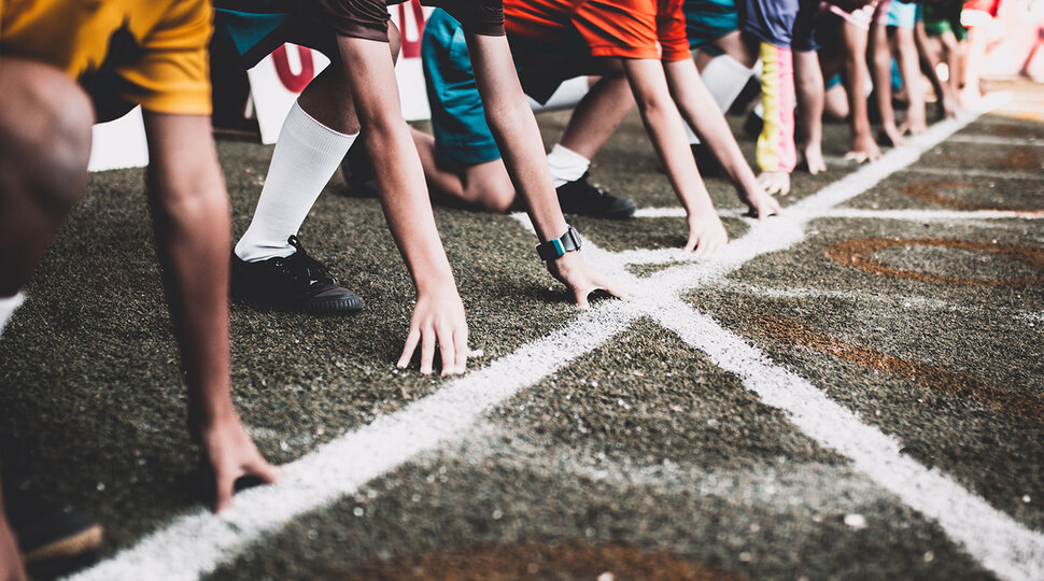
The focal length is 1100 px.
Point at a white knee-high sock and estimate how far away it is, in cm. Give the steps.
Position in the image: (292, 184)
Edges: (254, 260), (322, 124)
Size in pixels = √((322 − 254)² + (260 − 124)²) = 152 px
Physical size ≈ 27.0 cm
Depth = focal length × physical size ÷ size in pixels = 1100 × 27.0 ÷ 152 = 195.4 cm
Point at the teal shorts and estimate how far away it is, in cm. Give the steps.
Position in the image: (454, 96)
Edges: (435, 11), (469, 165)
Size in pixels = √((469 − 435)² + (165 − 11)²) = 158 px
Physical size ≈ 37.7 cm
Depth = focal length × physical size ÷ size in pixels = 1100 × 37.7 ÷ 158 = 262.5 cm
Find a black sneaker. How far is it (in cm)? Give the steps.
Position in the image: (293, 284)
Edges: (233, 270), (362, 300)
Size in pixels = √((362 − 233)² + (300 − 270)²) = 132 px
Physical size ≈ 23.1 cm
Depth = focal length × physical size ÷ size in pixels = 1100 × 23.1 ÷ 132 = 192.5 cm
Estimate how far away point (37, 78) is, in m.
1.143
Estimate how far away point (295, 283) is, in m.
1.901
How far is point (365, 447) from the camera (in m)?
1.451
